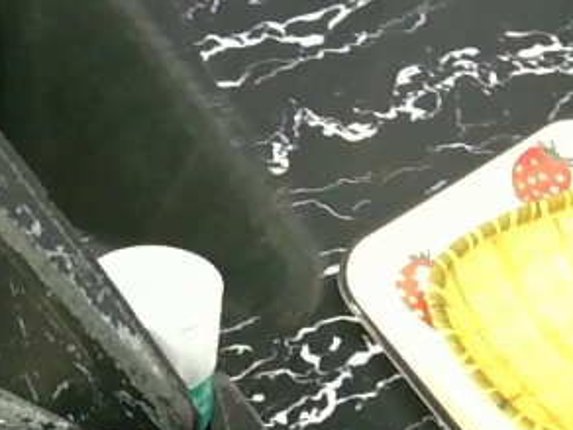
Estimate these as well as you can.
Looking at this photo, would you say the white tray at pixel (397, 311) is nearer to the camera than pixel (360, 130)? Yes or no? yes
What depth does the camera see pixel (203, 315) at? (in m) I'd say 0.101 m.
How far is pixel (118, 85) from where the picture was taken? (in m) About 0.121 m from the camera.
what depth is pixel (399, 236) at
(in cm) 59.1 cm.
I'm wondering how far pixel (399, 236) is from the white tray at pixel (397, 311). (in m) Approximately 0.061 m.
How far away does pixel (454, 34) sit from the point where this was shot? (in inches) Depth: 28.2 in.
